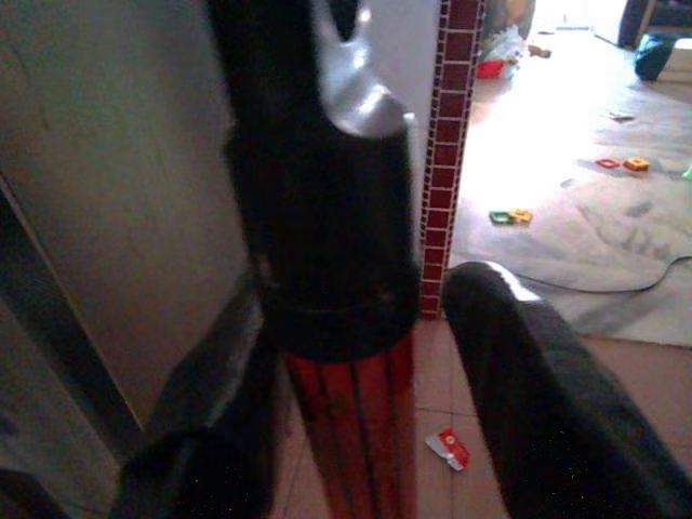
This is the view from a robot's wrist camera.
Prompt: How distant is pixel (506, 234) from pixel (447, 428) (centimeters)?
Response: They're about 72.7cm apart.

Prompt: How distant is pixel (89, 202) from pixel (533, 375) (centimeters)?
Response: They're about 39.9cm apart.

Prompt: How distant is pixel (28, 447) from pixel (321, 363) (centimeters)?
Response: They're about 60.9cm apart.

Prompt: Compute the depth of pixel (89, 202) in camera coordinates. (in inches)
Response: Around 14.7in.

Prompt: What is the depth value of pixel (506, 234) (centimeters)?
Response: That's 137.6cm.

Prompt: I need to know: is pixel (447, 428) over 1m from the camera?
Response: no

